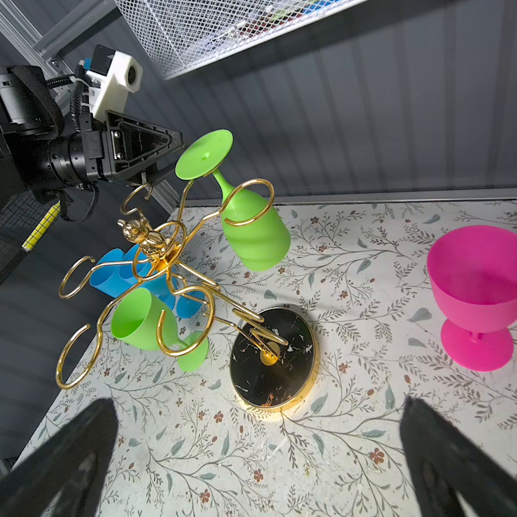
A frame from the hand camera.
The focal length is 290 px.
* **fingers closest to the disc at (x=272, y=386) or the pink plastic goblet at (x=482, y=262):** The pink plastic goblet.
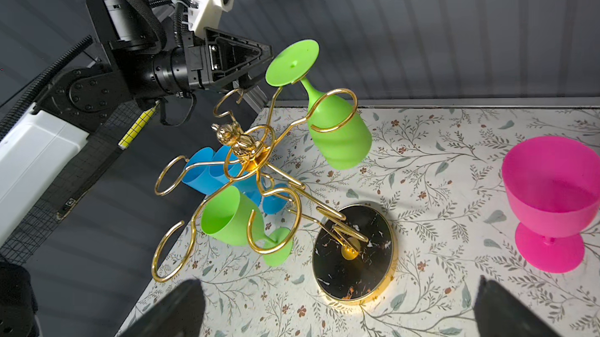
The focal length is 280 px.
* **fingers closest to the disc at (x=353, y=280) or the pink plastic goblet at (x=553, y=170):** The pink plastic goblet.
